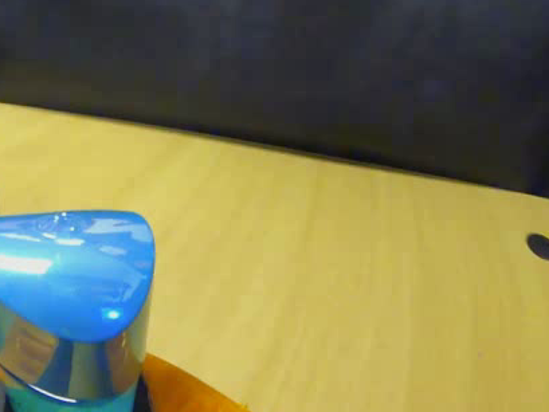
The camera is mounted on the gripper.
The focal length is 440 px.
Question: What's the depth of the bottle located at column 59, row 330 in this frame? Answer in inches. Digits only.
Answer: 2.7

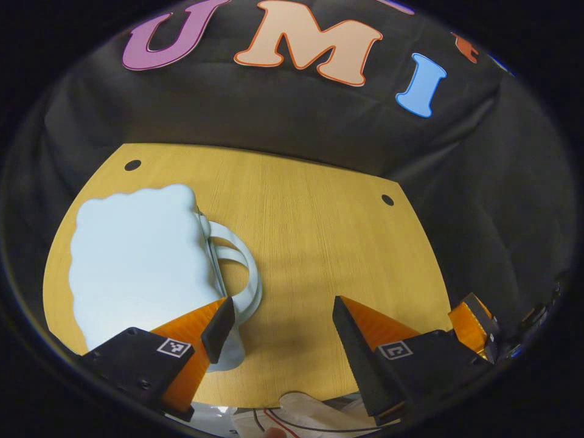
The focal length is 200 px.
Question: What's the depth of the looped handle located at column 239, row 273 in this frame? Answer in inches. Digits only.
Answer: 12.6

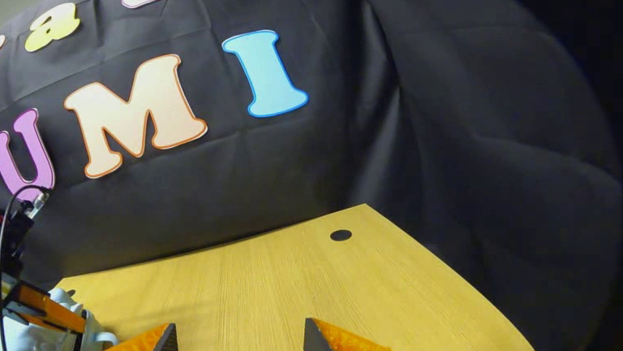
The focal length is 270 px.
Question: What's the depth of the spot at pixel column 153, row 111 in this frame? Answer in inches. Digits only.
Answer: 23.2

